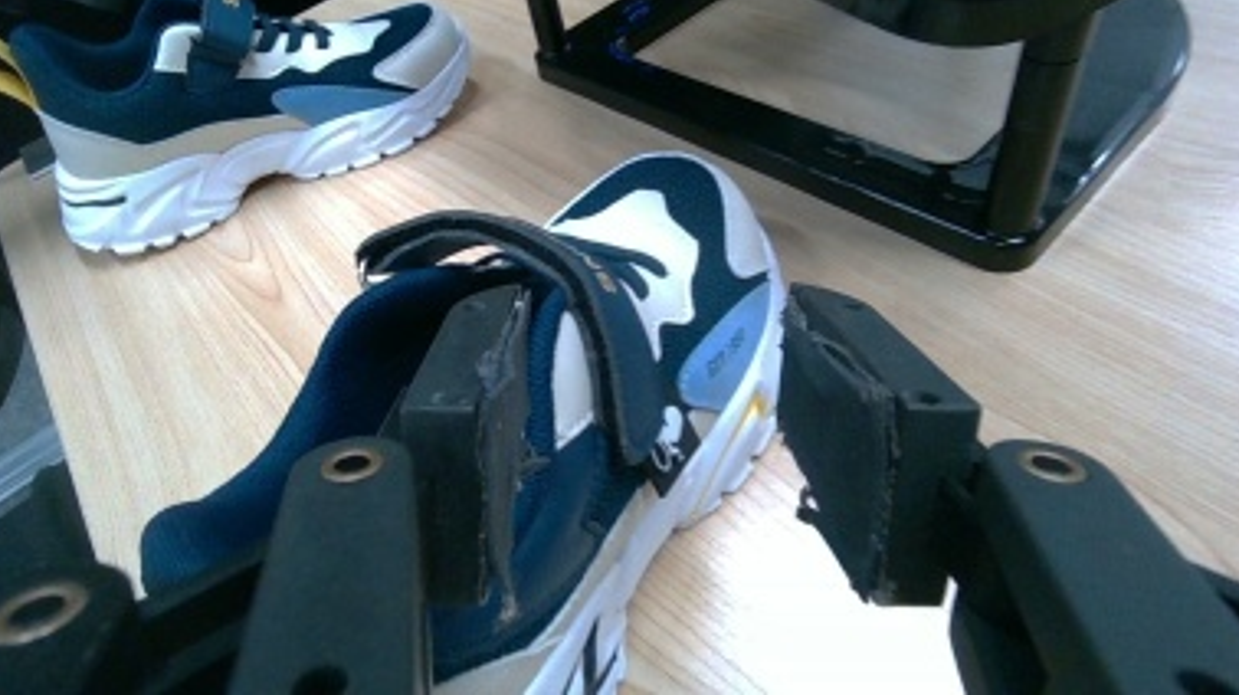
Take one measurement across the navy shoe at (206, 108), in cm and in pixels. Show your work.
True size ≈ 20.0 cm
Edge pixels: (50, 142), (467, 53)
Size in the image = √((467 − 50)² + (142 − 53)²) = 426 px
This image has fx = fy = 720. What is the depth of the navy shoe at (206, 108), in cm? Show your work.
Depth = focal length × true size / size in the image = 720 × 20.0 / 426 = 33.8 cm
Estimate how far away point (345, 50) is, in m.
0.35
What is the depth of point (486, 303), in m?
0.10
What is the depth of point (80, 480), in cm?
26.8
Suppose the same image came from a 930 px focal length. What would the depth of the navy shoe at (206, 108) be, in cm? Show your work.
Depth = focal length × true size / size in the image = 930 × 20.0 / 426 = 43.7 cm
